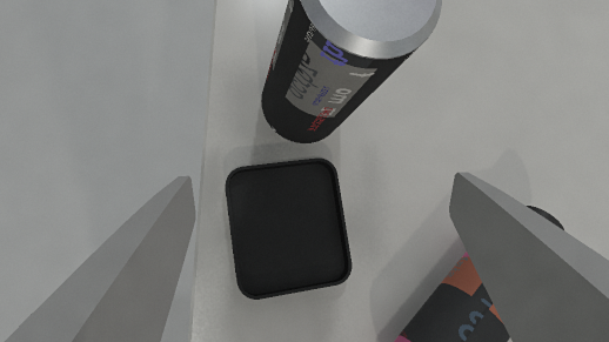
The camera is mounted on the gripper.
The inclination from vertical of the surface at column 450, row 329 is 53 deg.
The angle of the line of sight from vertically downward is 15 deg.
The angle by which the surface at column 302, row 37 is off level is 90 deg.
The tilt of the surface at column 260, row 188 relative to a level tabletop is 0 deg.
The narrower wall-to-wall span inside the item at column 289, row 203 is 64 millimetres.
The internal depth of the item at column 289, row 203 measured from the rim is 9 millimetres.
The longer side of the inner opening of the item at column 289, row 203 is 73 millimetres.
